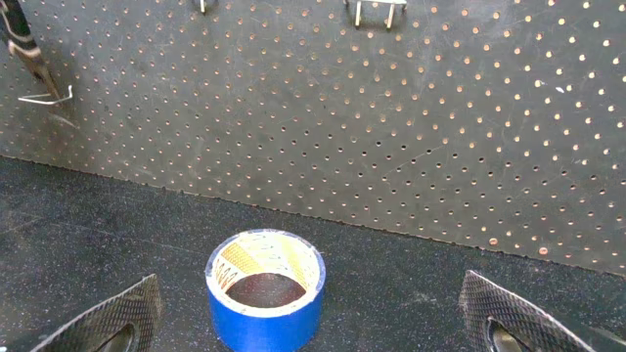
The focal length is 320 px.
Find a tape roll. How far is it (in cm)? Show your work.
Position in the image: (259, 327)
Edge pixels: (207, 289), (322, 289)
Span in the image = 322 - 207 = 115 px
Real span: about 8.0 cm
Depth = focal length * real span / span in the image = 320 * 8.0 / 115 = 22.3 cm
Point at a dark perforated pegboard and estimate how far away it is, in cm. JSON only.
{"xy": [431, 128], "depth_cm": 31.5}
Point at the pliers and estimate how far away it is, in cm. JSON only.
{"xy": [18, 39], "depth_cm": 31.9}
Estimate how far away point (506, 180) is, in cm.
32.0
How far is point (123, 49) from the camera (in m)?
0.355
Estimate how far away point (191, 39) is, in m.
0.333
